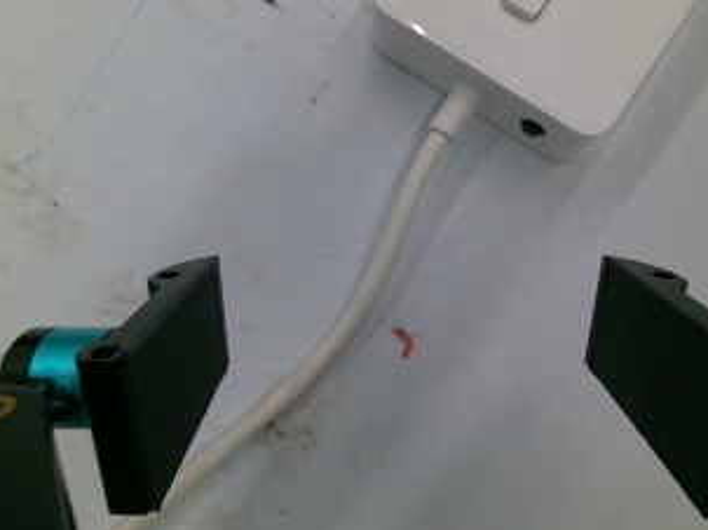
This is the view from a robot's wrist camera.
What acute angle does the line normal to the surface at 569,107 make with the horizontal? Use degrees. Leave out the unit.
89
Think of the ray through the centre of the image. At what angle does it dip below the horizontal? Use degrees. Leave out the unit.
85
